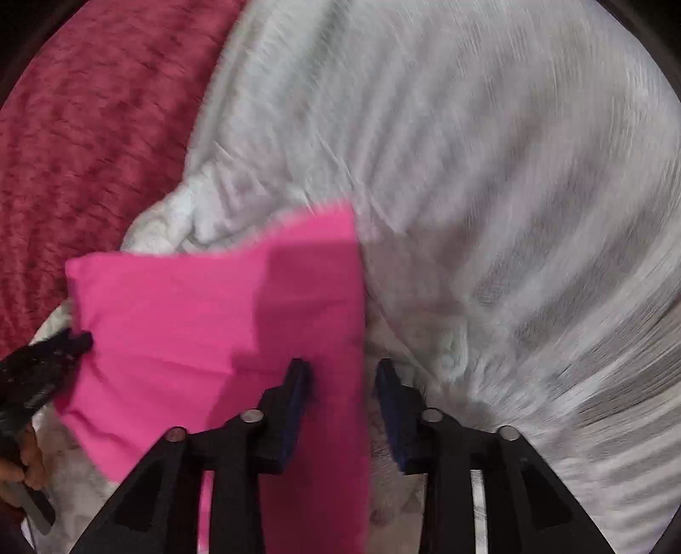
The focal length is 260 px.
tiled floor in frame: no
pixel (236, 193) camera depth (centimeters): 17.1
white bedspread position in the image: (511, 213)
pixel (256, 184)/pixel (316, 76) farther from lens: pixel (256, 184)
